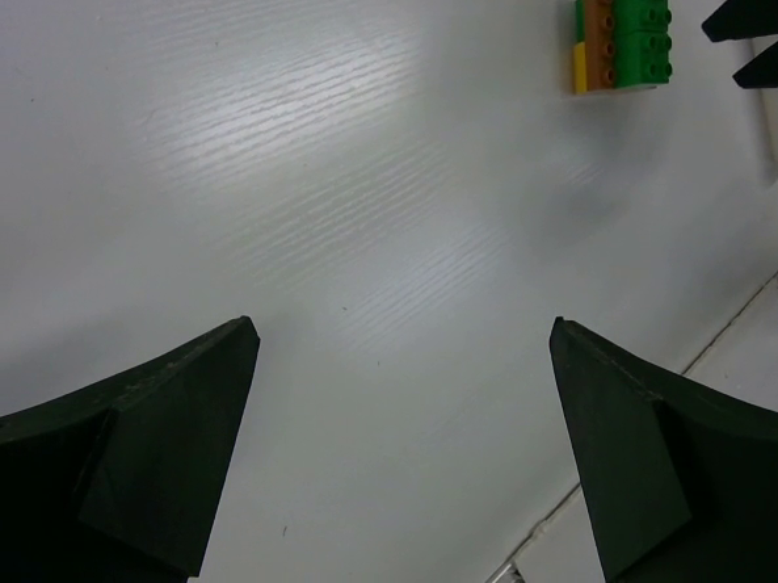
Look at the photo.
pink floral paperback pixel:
Pink floral paperback not found.
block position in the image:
<623, 38>
